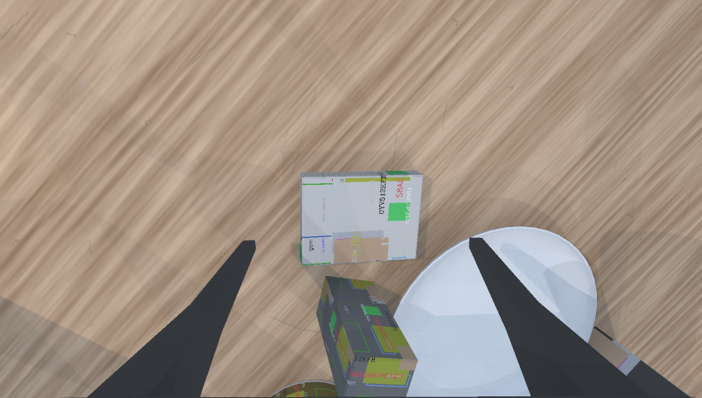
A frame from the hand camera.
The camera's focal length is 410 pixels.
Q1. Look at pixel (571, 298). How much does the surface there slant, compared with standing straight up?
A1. ~66°

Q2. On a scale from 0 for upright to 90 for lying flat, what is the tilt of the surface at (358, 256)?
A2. ~90°

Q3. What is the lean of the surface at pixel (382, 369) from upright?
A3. ~90°

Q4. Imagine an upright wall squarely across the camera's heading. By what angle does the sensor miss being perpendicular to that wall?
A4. ~22°

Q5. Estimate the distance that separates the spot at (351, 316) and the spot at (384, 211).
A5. ~5.4 cm

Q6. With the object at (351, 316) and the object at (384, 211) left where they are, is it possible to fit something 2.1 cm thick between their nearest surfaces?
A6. no

